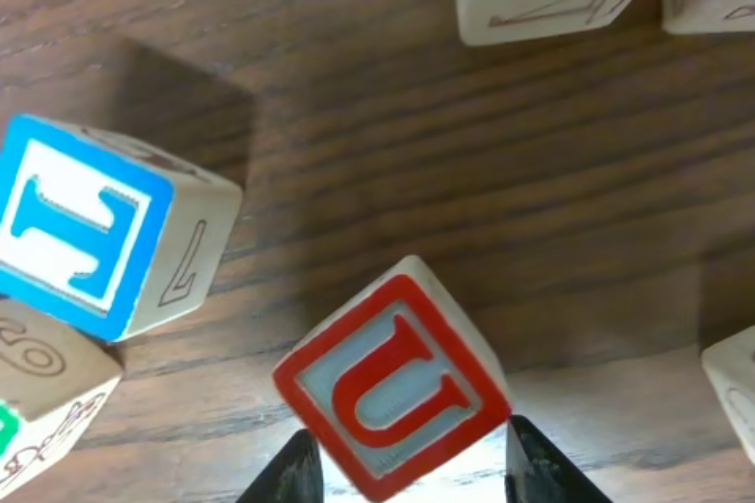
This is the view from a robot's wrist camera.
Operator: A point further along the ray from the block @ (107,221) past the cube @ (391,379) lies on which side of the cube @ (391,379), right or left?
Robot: Right.
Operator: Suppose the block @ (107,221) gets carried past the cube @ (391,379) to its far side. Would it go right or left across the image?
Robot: Right.
